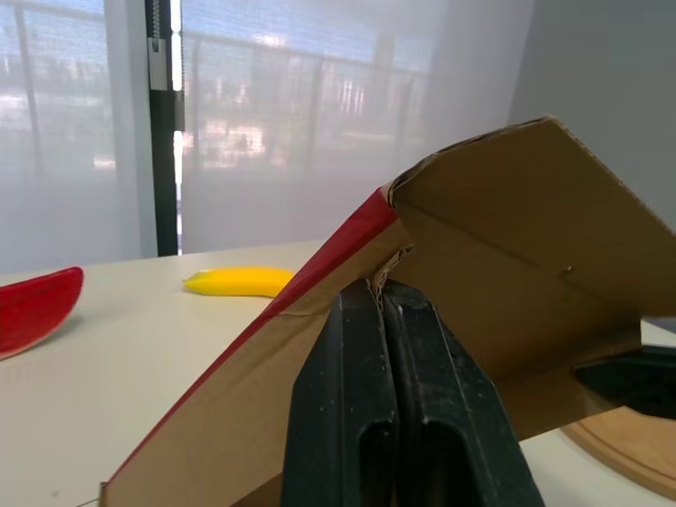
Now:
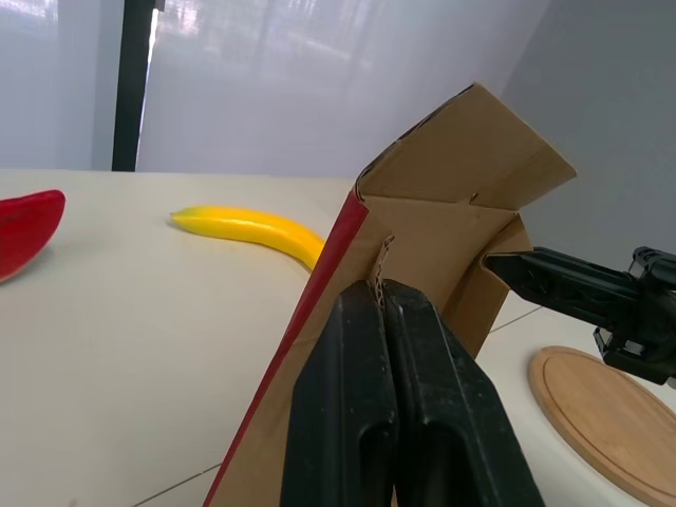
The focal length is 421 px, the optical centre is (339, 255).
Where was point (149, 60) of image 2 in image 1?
[178, 171]
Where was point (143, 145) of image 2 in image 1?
[184, 240]
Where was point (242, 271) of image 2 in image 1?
[243, 319]
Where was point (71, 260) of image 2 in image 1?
[97, 325]
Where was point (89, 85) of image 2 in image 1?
[134, 199]
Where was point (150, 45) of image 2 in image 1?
[177, 158]
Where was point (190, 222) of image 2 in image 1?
[200, 285]
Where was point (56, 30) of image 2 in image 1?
[106, 163]
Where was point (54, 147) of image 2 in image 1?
[113, 254]
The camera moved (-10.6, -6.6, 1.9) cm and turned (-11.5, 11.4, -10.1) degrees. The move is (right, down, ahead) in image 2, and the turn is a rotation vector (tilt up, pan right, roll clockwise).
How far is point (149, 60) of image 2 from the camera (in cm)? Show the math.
In image 1: (178, 171)
Lens distortion: small
Without the rotation = (178, 171) rotated by (11.5, -11.4, 10.1) degrees = (85, 23)
Parallax in x = 85 - 149 = -64 px
Pixels from centre = 85 - 339 = -254 px
Depth = (focal length * move right - pixels from centre * move ahead) / parallax = (421 * (-10.6) - (-254) * 1.9) / (-64) = (-4462.6 - (-482.6)) / (-64) = -3980 / (-64) = 62.2 cm
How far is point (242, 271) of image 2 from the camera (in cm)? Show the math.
In image 1: (243, 319)
Lens distortion: small
Without the rotation = (243, 319) rotated by (11.5, -11.4, 10.1) degrees = (148, 209)
Parallax in x = 148 - 242 = -94 px
Pixels from centre = 148 - 339 = -191 px
Depth = (focal length * move right - pixels from centre * move ahead) / parallax = (421 * (-10.6) - (-191) * 1.9) / (-94) = (-4462.6 - (-362.9)) / (-94) = -4099.7 / (-94) = 43.6 cm
